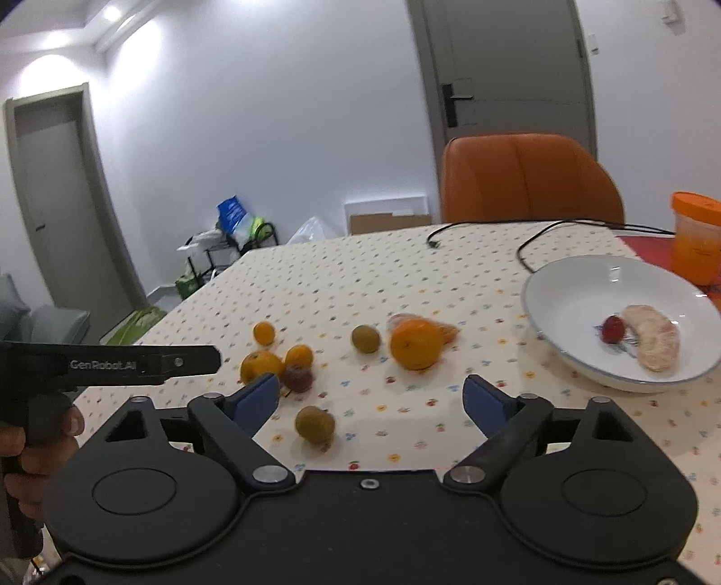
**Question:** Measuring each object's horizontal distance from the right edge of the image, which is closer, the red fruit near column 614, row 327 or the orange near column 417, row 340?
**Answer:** the red fruit

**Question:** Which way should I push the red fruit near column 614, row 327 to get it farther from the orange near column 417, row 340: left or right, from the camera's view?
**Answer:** right

